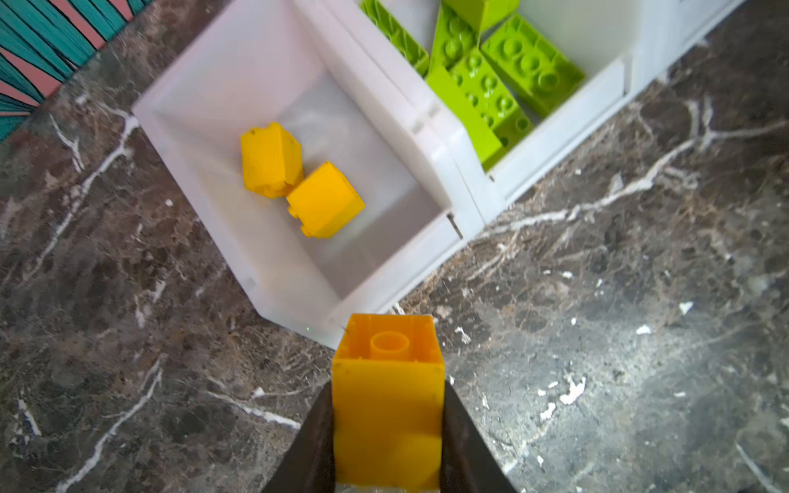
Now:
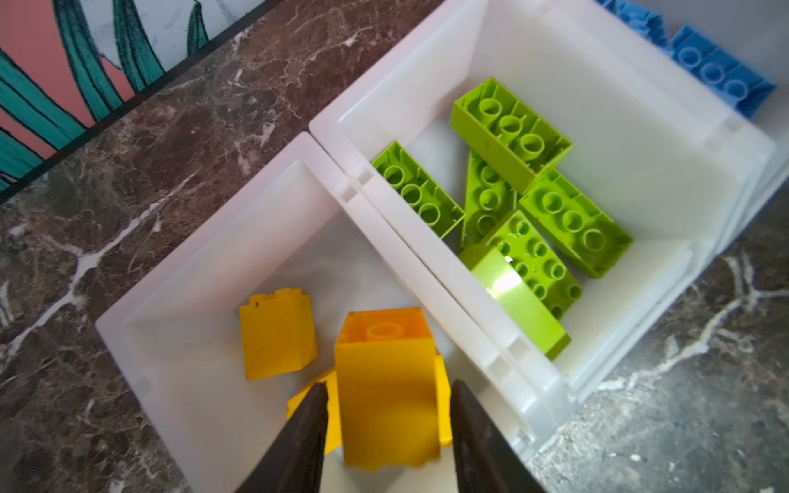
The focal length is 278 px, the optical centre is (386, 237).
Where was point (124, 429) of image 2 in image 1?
[164, 245]
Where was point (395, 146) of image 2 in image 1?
[371, 1]
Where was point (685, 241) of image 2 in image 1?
[619, 56]
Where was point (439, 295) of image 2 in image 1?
[374, 73]
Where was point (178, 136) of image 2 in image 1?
[196, 15]
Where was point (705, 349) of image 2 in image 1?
[649, 185]
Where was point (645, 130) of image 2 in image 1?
out of view
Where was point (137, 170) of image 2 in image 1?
[165, 47]
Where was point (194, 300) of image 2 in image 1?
[203, 114]
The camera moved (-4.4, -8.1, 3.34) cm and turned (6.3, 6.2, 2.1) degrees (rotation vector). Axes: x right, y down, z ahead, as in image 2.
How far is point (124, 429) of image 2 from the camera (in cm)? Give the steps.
Match in image 1: (164, 245)
Lens distortion: small, but non-square pixels can throw off triangulation
Depth ≈ 18.7 cm
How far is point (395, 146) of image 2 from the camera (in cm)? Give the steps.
Match in image 1: (371, 1)
Lens distortion: small, but non-square pixels can throw off triangulation
Depth ≈ 17.9 cm
